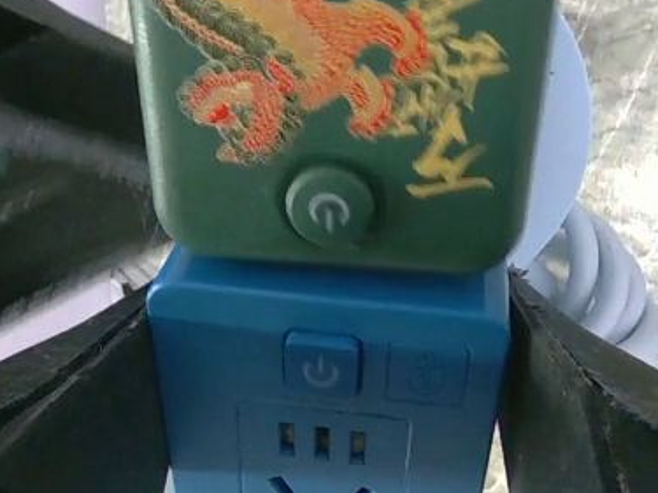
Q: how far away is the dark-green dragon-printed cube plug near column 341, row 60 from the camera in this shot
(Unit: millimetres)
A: Roughly 89 millimetres
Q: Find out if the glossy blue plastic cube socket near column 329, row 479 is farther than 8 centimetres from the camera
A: Yes
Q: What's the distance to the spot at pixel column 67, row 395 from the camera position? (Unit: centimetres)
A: Roughly 9.0 centimetres
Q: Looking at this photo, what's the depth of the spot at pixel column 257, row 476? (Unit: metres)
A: Roughly 0.130 metres
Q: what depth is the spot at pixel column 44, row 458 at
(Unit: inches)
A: Roughly 3.4 inches
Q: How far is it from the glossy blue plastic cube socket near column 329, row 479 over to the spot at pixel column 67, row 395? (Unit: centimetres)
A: Roughly 5.4 centimetres
